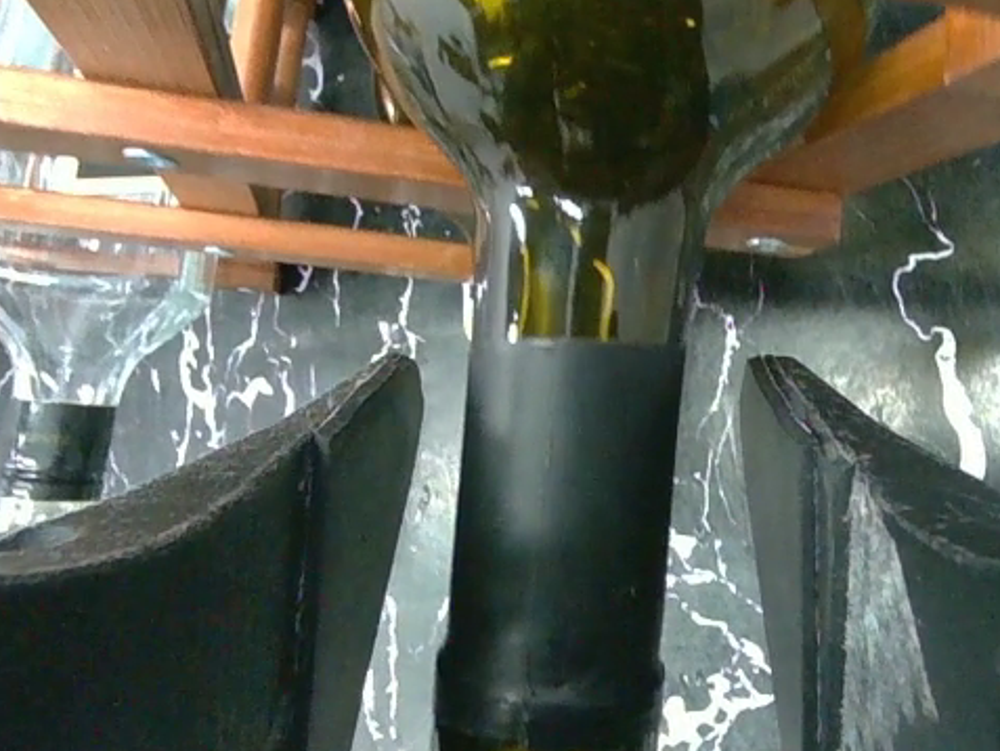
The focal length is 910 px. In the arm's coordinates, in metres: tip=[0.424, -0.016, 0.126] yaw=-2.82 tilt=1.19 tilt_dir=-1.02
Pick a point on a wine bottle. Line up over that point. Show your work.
Wine bottle: pixel (604, 63)
Spot straight below the gripper: (799, 423)
Offset right in the picture ≈ 0.031 m (measured in the arm's xy plane; from this camera angle, the point appears left of the landing spot)
Offset up in the picture ≈ 0.027 m
Picture right, in the arm's axes = (cos(yaw), sin(yaw)) = (cos(-2.82), sin(-2.82)) = (-0.949, -0.316)
Picture up, in the arm's axes = (-sin(yaw), cos(yaw)) = (0.316, -0.949)
Move = offset right × picture right + offset up × picture up = 0.031 × (-0.949, -0.316) + 0.027 × (0.316, -0.949) = (-0.021, -0.035) m
New position = tip + move = (0.424, -0.016) + (-0.021, -0.035) = (0.403, -0.051) m
Length of the move = √((-0.021)² + (-0.035)²) = 0.041 m
Already lined up (within 0.02 m)? 0.041 ≥ 0.02, so no
